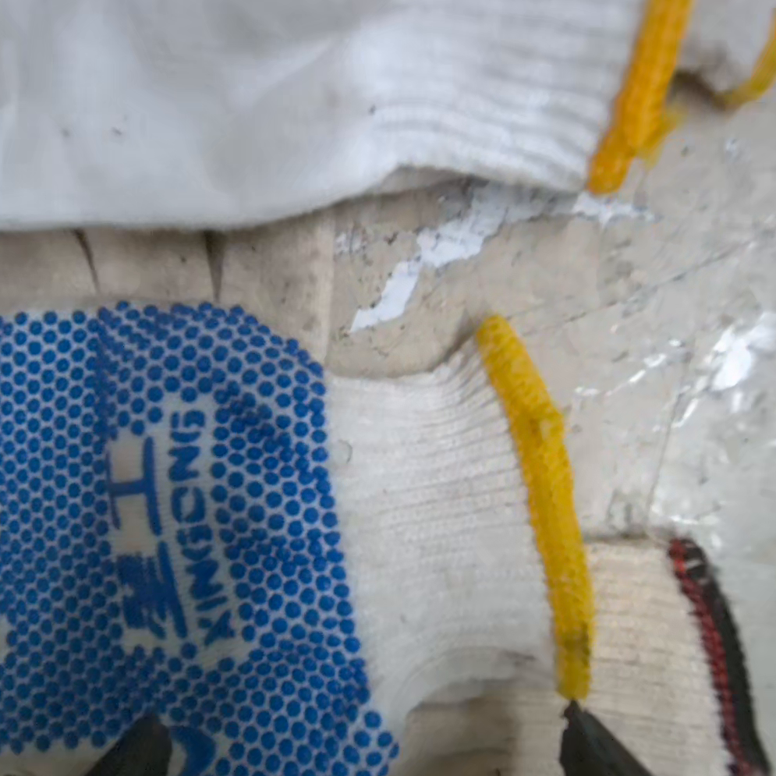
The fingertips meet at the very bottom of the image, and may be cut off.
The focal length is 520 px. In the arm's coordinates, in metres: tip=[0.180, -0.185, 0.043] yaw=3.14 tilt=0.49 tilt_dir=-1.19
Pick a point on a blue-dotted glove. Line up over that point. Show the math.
Blue-dotted glove: pixel (114, 557)
Spot straight below the gripper: (387, 698)
Error right in the image ≈ -0.063 m
Error up in the image ≈ 0.027 m
Image right, in the arm's axes = (cos(yaw), sin(yaw)) = (cos(3.14), sin(3.14)) = (-1.000, 0.002)
Image up, in the arm's axes = (-sin(yaw), cos(yaw)) = (-0.002, -1.000)
Move = error right × image right + error up × image up = -0.063 × (-1.000, 0.002) + 0.027 × (-0.002, -1.000) = (0.063, -0.027) m
Goal = tip + move = (0.180, -0.185) + (0.063, -0.027) = (0.243, -0.212) m
Length of the move = √(0.063² + (-0.027)²) = 0.069 m
Lined up already (within 0.02 m)? 0.069 ≥ 0.02, so no
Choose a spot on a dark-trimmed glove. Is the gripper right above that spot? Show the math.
Dark-trimmed glove: pixel (640, 637)
Spot straight below the gripper: (387, 698)
Error right in the image ≈ 0.054 m
Error up in the image ≈ 0.011 m
Image right, in the arm's axes = (cos(yaw), sin(yaw)) = (cos(3.14), sin(3.14)) = (-1.000, 0.002)
Image up, in the arm's axes = (-sin(yaw), cos(yaw)) = (-0.002, -1.000)
Move = error right × image right + error up × image up = 0.054 × (-1.000, 0.002) + 0.011 × (-0.002, -1.000) = (-0.054, -0.011) m
Goal = tip + move = (0.180, -0.185) + (-0.054, -0.011) = (0.126, -0.196) m
Length of the move = √((-0.054)² + (-0.011)²) = 0.055 m
Lined up (within 0.02 m)? 0.055 ≥ 0.02, so no
